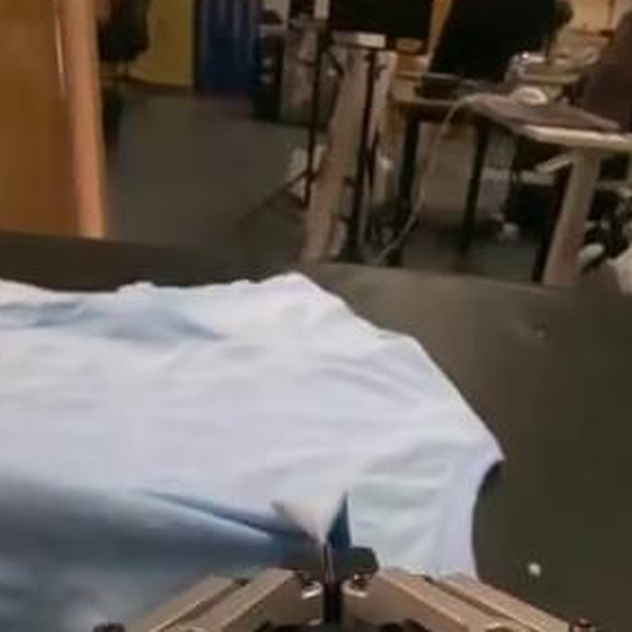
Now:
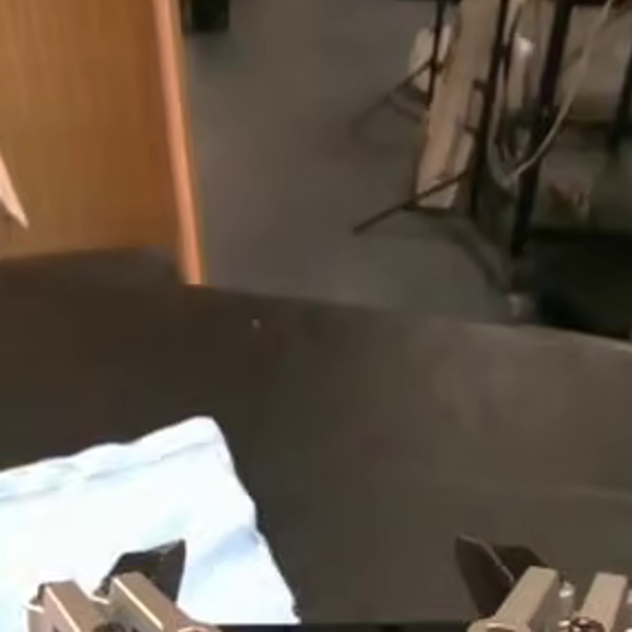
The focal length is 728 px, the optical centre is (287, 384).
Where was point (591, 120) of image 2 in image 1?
[443, 225]
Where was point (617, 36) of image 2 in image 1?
[459, 157]
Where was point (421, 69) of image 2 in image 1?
[298, 178]
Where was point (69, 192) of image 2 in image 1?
out of view
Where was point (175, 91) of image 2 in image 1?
[91, 167]
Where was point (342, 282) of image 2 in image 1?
hidden
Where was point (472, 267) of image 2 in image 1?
hidden
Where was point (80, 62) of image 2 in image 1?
out of view
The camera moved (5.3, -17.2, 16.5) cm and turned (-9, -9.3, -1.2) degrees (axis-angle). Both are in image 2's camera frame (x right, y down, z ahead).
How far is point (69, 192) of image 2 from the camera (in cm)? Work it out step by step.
In image 1: out of view, so can't triangulate
Estimated depth: about 189.7 cm
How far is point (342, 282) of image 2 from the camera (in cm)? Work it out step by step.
In image 1: hidden, so can't triangulate
Estimated depth: about 209.9 cm
